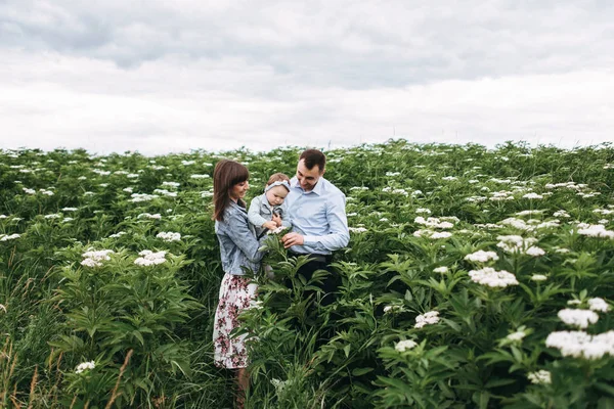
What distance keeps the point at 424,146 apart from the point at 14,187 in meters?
10.4

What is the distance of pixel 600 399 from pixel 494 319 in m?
0.89

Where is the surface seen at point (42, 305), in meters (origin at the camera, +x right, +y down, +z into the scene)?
(-3.32, 1.27, 6.36)

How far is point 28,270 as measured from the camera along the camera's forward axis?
722 cm

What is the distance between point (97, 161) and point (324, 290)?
1128 cm

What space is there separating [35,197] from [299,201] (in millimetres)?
6683

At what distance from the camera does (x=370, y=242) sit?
5789 millimetres

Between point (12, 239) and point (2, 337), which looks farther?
point (12, 239)

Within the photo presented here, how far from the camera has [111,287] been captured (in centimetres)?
441

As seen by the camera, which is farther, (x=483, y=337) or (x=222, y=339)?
(x=222, y=339)

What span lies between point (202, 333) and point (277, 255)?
67.4 inches

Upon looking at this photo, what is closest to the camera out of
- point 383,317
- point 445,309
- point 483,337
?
point 483,337

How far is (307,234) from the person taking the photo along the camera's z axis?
557 cm

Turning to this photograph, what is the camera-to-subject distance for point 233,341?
17.0 ft

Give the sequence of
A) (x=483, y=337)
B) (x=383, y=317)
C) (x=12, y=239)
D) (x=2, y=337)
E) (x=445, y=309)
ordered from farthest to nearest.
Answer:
(x=12, y=239) → (x=2, y=337) → (x=383, y=317) → (x=445, y=309) → (x=483, y=337)

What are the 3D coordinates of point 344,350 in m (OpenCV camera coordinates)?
(0.33, 1.30, 4.52)

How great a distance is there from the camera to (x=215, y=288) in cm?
655

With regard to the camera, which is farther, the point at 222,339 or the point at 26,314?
the point at 26,314

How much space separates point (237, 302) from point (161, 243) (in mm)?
1772

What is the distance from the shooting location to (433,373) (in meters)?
3.34

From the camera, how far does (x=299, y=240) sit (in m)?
5.11

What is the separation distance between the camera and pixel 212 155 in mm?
14086

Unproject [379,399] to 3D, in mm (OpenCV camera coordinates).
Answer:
(645, 1743, 4531)
